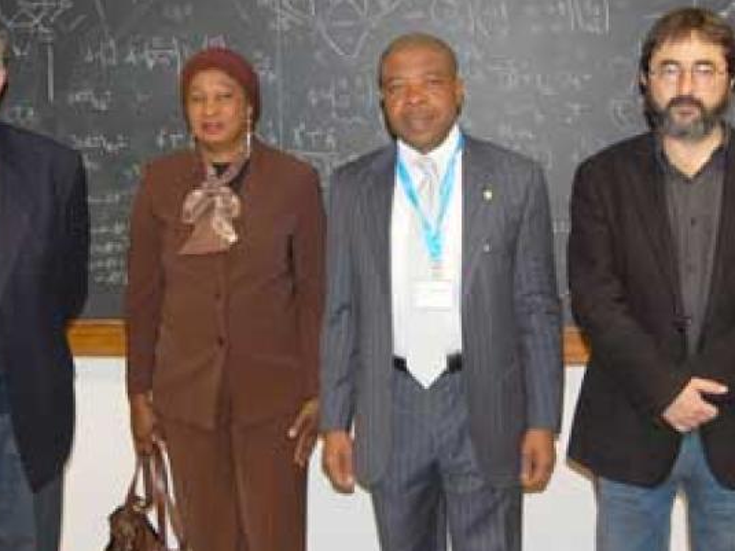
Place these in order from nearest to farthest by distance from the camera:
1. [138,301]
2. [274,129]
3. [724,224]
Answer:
[724,224], [138,301], [274,129]

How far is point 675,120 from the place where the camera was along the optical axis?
2.56 meters

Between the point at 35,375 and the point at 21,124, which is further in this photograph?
the point at 21,124

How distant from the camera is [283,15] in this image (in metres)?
3.61

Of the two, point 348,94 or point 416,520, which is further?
point 348,94

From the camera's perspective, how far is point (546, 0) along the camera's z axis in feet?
11.5

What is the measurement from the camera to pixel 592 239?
2643 millimetres

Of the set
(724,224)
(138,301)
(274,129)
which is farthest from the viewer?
(274,129)

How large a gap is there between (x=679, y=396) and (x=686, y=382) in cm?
4

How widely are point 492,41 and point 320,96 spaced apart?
0.58m

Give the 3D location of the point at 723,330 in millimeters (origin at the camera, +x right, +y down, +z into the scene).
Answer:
(802, 124, 2536)

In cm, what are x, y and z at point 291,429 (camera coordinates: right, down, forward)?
(-21, 42, 301)

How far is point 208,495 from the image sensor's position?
3041 mm

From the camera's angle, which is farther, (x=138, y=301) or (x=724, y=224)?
(x=138, y=301)

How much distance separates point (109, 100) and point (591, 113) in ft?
5.22

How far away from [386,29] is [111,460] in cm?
180

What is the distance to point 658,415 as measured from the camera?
8.32ft

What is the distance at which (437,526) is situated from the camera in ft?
9.44

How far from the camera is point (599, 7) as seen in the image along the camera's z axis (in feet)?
11.5

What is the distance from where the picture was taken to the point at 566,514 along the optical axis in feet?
12.4

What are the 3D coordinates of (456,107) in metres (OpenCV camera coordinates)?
(0.22, -0.42, 2.79)

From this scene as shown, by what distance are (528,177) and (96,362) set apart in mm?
1866

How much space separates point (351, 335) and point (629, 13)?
147cm
